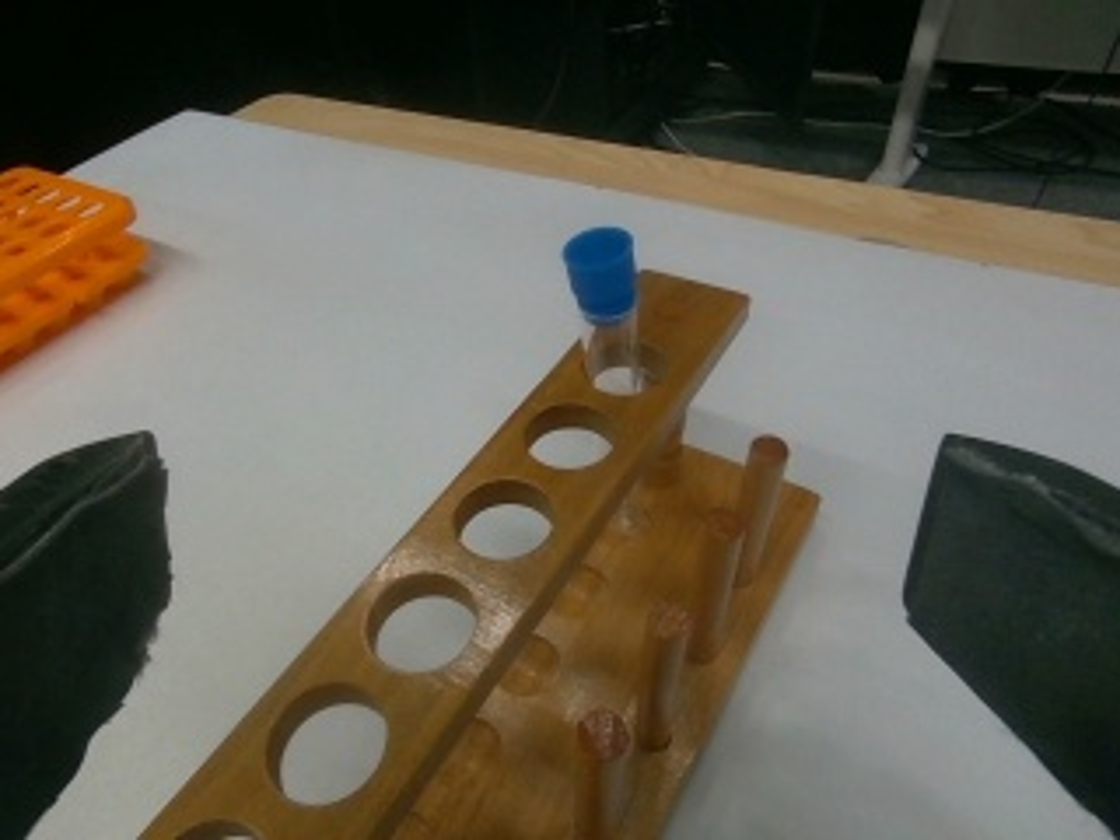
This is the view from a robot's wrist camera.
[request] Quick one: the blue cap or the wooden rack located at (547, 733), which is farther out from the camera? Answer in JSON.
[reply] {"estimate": "wooden rack"}
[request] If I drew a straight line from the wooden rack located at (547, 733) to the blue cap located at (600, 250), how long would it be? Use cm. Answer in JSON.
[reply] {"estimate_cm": 12.8}
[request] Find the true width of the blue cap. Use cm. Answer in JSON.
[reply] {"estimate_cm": 1.5}
